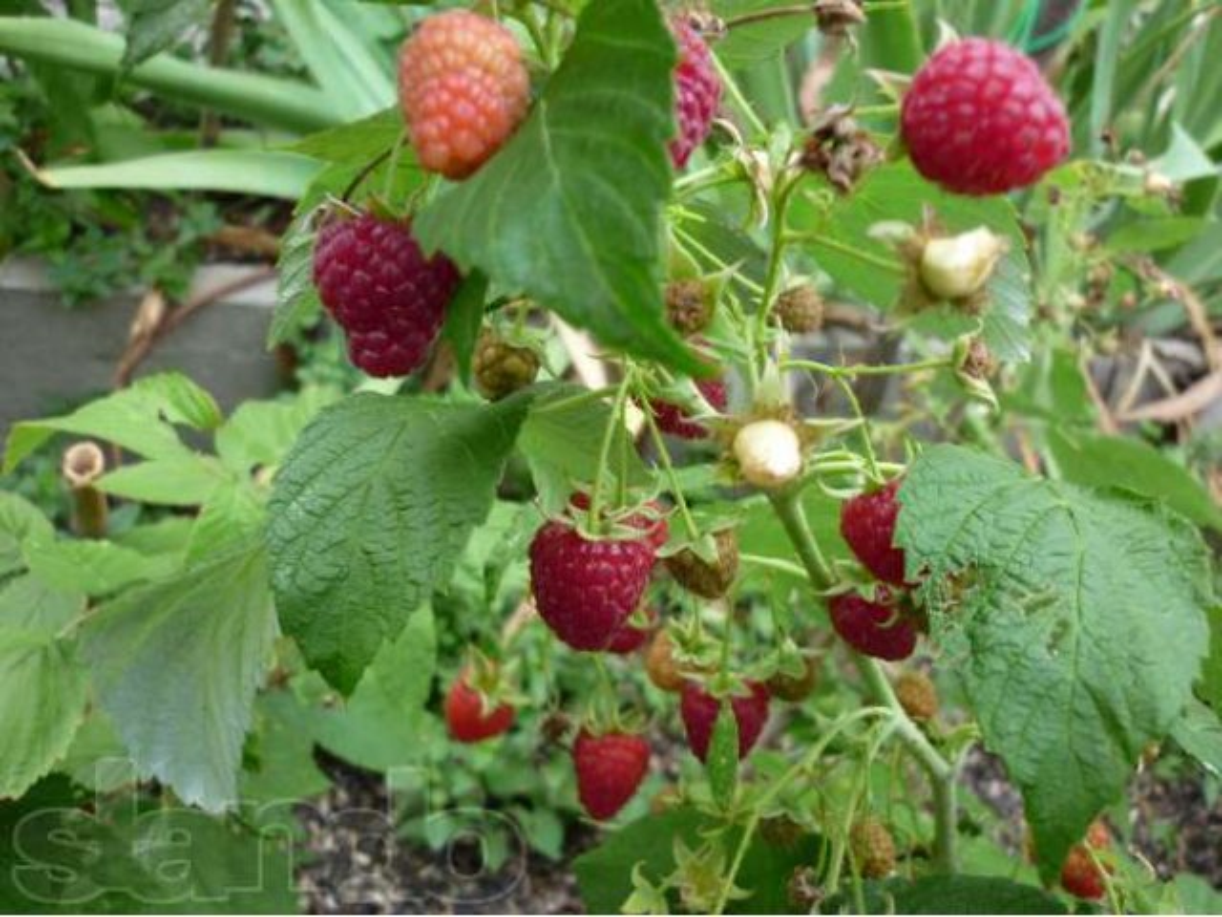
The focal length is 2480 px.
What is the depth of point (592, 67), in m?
0.32
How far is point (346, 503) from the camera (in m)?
0.36
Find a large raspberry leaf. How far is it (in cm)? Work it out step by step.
Position in the image: (1056, 625)
Opposite edges: (980, 453), (1121, 789)
Apparent size = √((1121 − 980)² + (789 − 453)²) = 364 px
Physical size ≈ 5.2 cm
Distance = focal length × physical size ÷ apparent size = 2480 × 5.2 ÷ 364 = 35.4 cm
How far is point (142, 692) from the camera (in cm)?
42.0
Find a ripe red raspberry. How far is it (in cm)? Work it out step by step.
Position in the image: (461, 90)
Opposite edges: (455, 178), (466, 10)
Apparent size = √((466 − 455)² + (178 − 10)²) = 168 px
Physical size ≈ 2.2 cm
Distance = focal length × physical size ÷ apparent size = 2480 × 2.2 ÷ 168 = 32.5 cm
